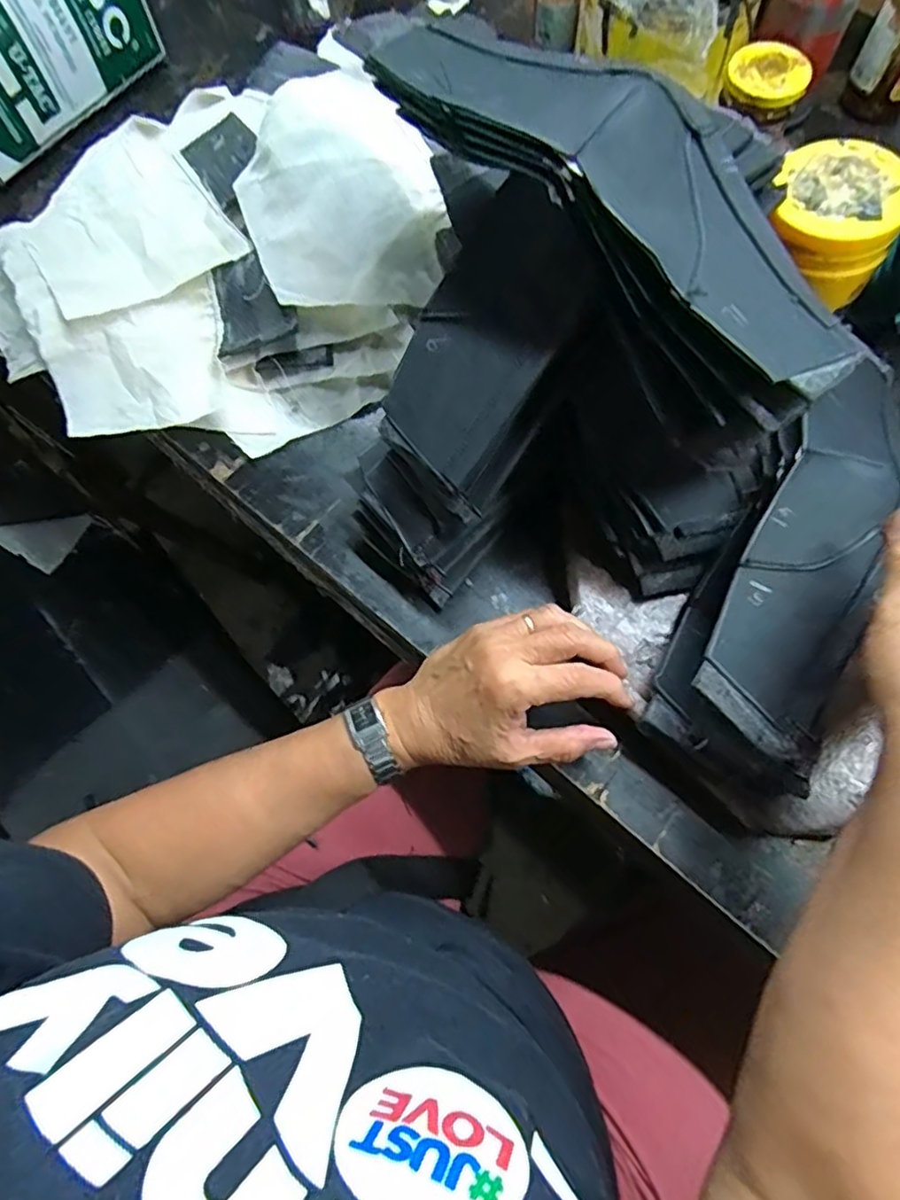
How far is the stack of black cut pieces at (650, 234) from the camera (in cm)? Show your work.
Edge pixels: (437, 19), (821, 396)
True size ≈ 27.5 cm
Size in the image = √((821 - 437)² + (396 - 19)²) = 538 px
Focal length ≈ 610 px
Depth = focal length × true size / size in the image = 610 × 27.5 / 538 = 31.2 cm
